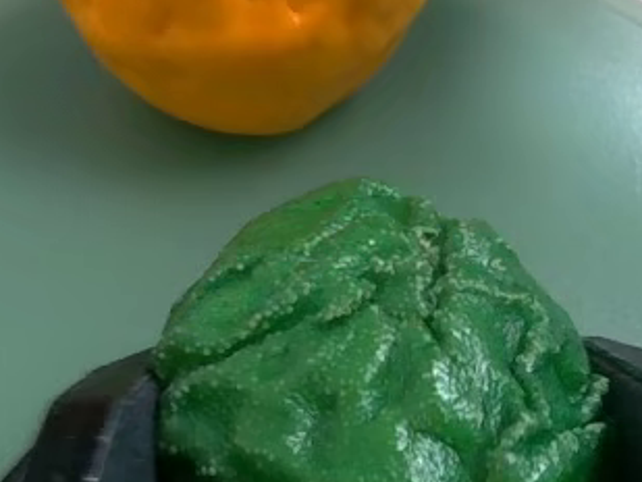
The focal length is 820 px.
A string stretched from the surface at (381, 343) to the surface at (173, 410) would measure 2.2 cm.
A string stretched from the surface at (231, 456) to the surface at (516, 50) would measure 15.0 cm.
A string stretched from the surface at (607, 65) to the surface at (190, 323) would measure 14.7 cm.
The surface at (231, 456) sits 7.6 cm from the camera.
